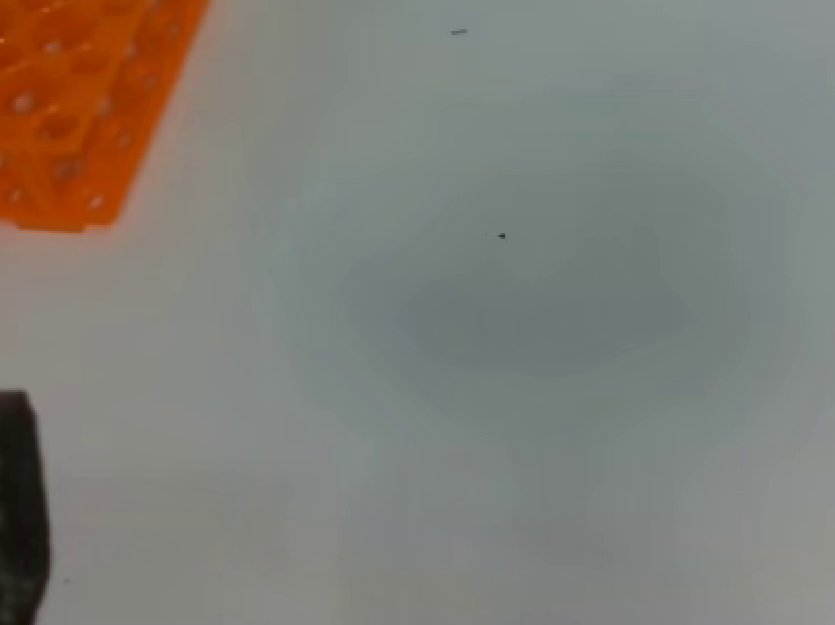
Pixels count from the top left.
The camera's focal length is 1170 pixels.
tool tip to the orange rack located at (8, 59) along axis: 363mm
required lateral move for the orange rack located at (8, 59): Left
